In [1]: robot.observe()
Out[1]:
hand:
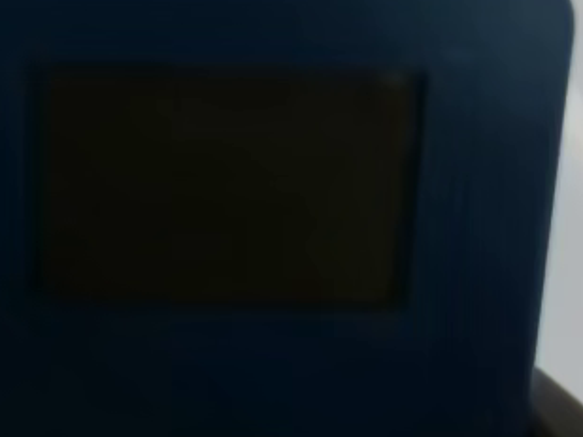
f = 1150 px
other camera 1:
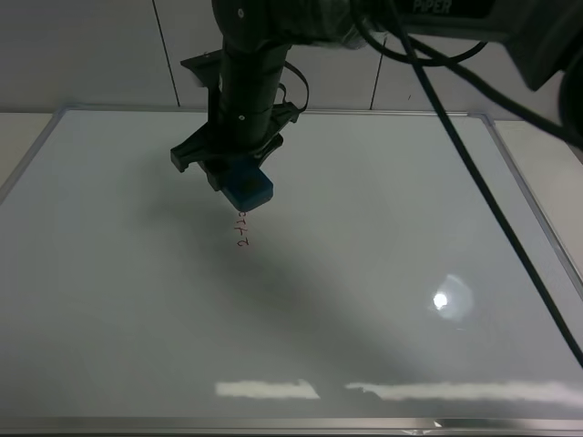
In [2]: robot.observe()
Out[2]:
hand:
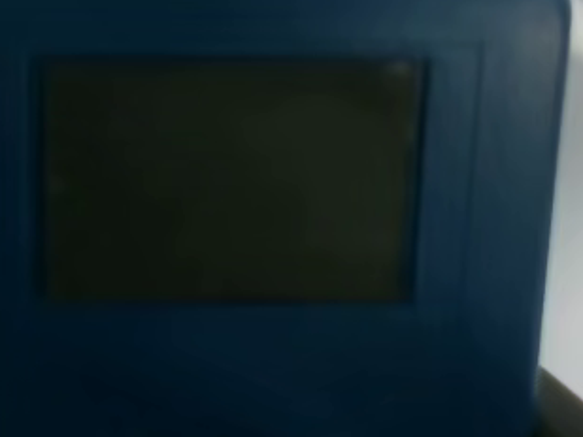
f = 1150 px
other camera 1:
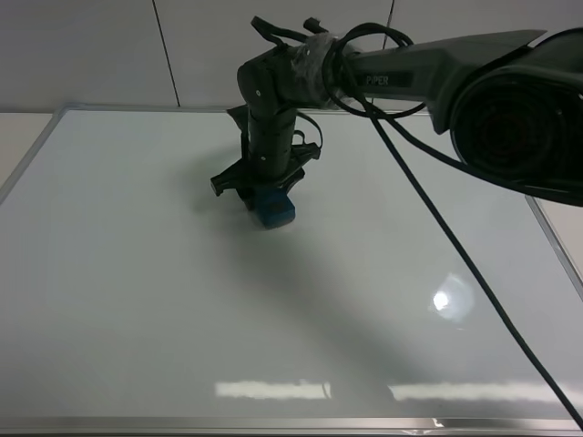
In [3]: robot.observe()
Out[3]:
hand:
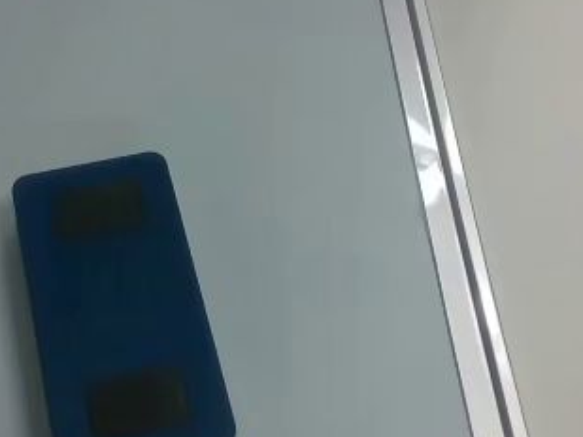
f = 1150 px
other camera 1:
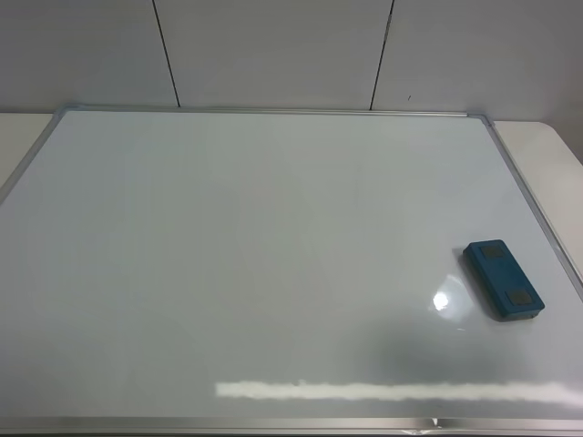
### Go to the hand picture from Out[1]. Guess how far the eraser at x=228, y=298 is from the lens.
0.103 m

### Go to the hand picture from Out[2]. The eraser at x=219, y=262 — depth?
0.102 m

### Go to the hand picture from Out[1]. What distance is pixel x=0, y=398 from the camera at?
0.104 m

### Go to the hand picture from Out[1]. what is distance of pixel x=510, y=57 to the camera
0.103 m

